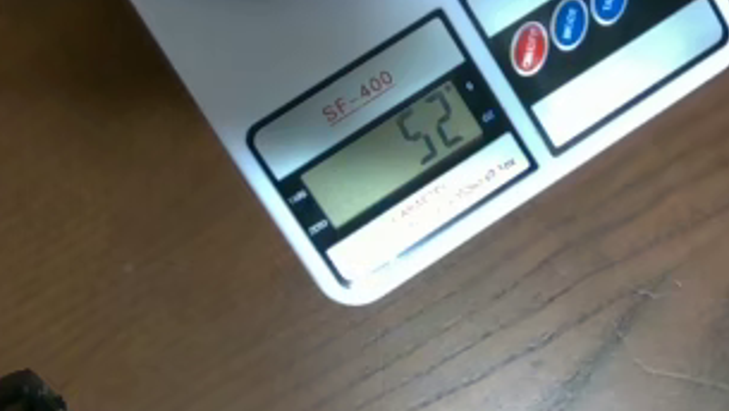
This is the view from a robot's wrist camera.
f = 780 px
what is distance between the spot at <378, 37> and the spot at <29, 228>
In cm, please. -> 12.0cm
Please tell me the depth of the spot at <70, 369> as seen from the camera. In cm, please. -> 24.4cm
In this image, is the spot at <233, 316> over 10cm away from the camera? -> Yes
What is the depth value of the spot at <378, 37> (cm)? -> 21.9cm
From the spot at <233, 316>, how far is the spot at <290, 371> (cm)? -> 2.4cm
